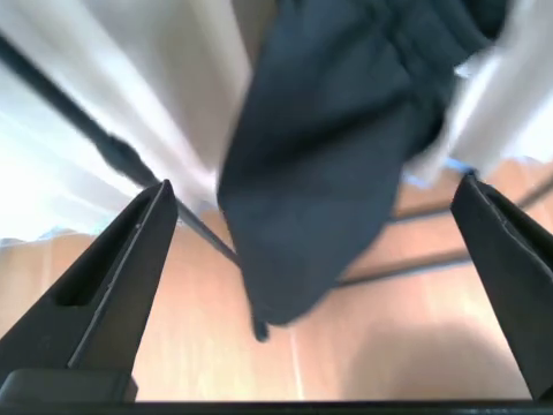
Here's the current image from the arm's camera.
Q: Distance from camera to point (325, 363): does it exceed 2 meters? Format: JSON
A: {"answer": false}
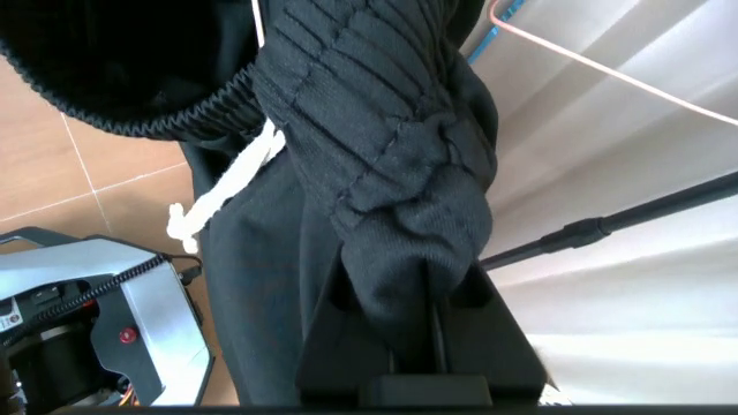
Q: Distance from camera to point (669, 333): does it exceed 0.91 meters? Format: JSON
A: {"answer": false}
